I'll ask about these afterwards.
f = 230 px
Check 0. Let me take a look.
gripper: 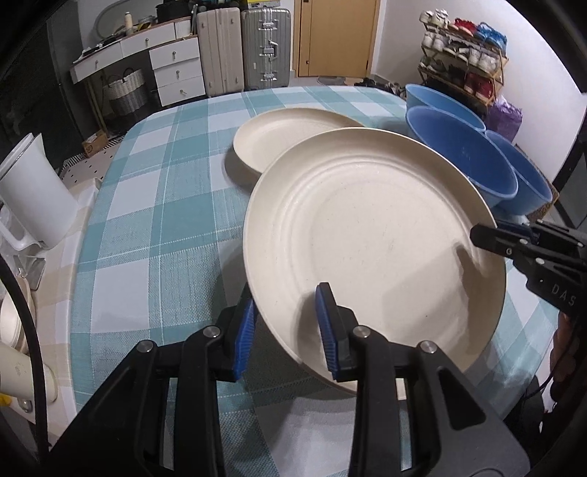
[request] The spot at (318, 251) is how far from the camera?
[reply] 15.6 centimeters.
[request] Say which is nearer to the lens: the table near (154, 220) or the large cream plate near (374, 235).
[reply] The large cream plate.
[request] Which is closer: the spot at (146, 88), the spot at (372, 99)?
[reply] The spot at (372, 99).
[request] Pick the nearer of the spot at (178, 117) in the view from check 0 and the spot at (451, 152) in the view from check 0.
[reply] The spot at (451, 152) in the view from check 0.
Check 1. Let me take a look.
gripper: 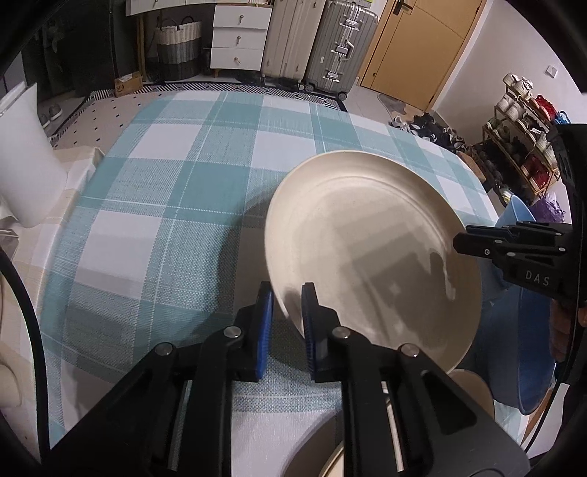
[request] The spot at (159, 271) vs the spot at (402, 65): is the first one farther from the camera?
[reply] No.
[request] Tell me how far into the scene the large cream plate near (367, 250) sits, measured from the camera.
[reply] 18.5 centimeters.
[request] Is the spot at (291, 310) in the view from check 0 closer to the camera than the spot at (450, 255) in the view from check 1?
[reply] Yes.
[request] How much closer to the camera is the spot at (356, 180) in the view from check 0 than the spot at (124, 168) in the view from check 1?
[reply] 3.2 centimeters.
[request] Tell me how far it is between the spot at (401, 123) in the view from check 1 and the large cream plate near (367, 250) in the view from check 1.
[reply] 197.6 centimeters.
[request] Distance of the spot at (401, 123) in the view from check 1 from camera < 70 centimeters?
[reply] No.
